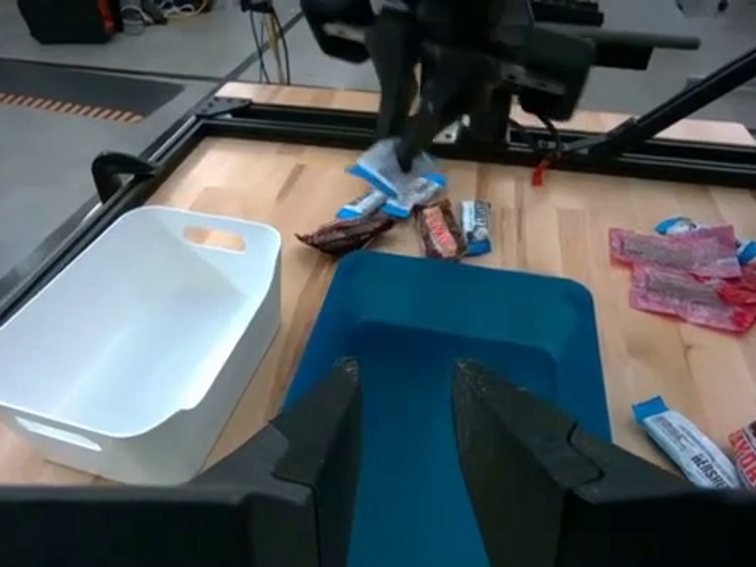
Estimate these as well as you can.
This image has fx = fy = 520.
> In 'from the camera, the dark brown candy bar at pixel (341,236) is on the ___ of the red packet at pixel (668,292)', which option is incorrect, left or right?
right
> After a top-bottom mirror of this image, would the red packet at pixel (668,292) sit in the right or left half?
right
